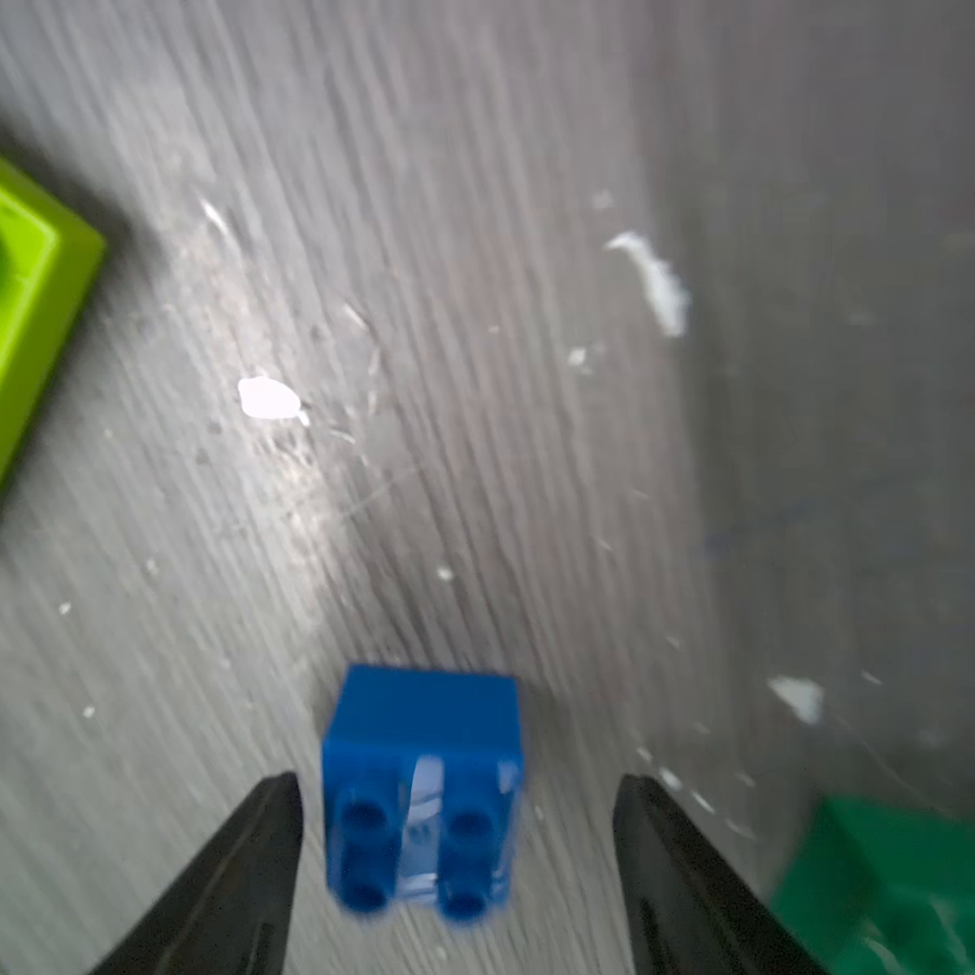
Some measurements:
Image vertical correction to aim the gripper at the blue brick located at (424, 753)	up
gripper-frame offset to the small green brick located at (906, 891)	right 3 inches, down 0 inches, back 0 inches
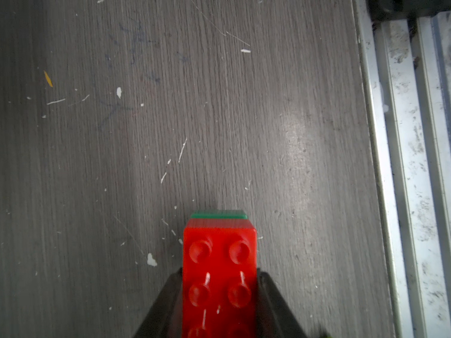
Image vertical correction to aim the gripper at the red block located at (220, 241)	up
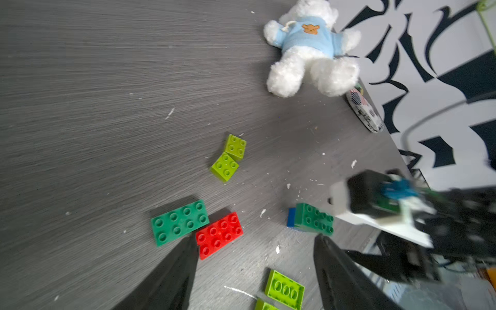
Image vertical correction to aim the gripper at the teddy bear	up
